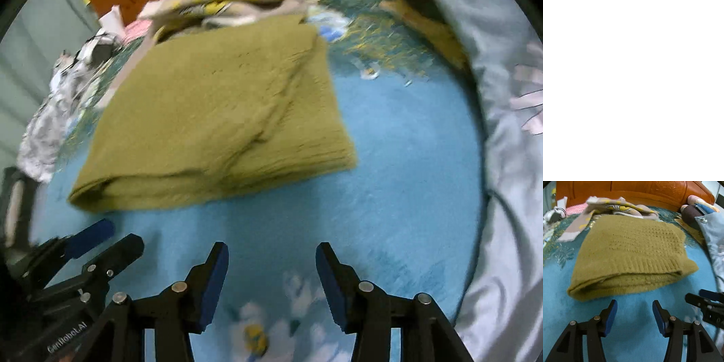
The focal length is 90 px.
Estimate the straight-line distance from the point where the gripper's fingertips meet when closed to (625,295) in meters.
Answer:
0.031

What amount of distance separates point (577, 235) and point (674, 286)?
338 millimetres

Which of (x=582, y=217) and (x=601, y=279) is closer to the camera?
(x=601, y=279)

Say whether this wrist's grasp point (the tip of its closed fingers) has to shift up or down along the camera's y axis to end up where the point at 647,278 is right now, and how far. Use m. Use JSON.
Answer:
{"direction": "up", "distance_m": 0.034}

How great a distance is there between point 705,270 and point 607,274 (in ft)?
1.050

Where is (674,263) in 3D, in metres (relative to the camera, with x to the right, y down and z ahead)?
(0.075, -0.017, 0.146)

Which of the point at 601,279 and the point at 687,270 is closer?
the point at 601,279

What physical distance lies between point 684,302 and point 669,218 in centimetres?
51.6

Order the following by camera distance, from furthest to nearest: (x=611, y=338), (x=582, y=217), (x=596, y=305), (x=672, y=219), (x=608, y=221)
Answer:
(x=672, y=219) > (x=582, y=217) > (x=608, y=221) > (x=596, y=305) > (x=611, y=338)

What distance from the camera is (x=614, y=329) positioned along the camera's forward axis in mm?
119

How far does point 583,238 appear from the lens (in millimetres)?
229

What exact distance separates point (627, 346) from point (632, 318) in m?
0.055

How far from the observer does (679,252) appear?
0.166m

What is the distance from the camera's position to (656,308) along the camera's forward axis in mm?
92

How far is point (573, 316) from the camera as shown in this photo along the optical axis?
11.6 cm

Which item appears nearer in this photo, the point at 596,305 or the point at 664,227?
the point at 596,305

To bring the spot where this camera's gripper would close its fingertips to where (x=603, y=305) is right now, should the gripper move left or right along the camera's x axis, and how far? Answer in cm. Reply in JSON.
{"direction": "left", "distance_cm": 5.4}

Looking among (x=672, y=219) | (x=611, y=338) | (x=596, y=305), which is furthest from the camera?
(x=672, y=219)

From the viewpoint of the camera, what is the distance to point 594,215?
32.7 centimetres

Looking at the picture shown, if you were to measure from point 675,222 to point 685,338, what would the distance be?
551 mm

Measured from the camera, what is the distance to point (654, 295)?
6.39 inches

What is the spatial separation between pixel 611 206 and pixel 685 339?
502mm

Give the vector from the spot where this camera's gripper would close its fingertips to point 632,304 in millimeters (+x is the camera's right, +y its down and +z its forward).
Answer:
(-2, 15, 20)

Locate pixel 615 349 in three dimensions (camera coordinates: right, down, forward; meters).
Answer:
(-0.032, 0.130, 0.097)

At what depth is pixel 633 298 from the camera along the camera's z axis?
0.506 feet

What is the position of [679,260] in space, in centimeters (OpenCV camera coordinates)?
(9.0, -2.3, 15.0)

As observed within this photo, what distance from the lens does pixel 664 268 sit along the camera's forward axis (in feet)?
0.456
